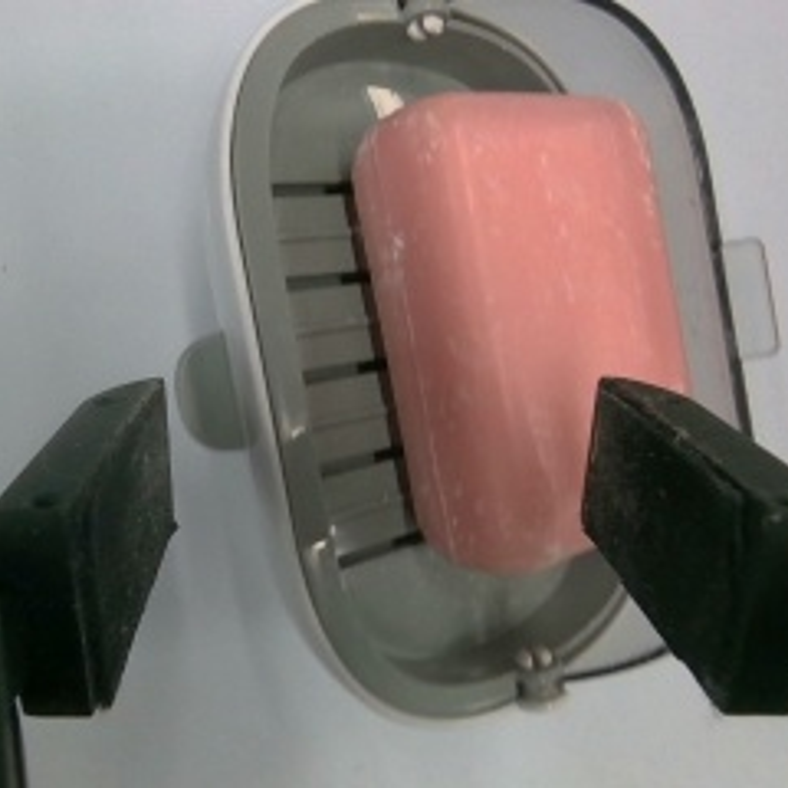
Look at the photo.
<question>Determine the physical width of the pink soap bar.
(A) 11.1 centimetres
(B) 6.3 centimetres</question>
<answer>(B)</answer>
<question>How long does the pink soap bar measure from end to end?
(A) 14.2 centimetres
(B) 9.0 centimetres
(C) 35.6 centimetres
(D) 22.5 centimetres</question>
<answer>(B)</answer>
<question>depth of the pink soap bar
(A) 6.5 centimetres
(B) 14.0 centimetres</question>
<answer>(B)</answer>
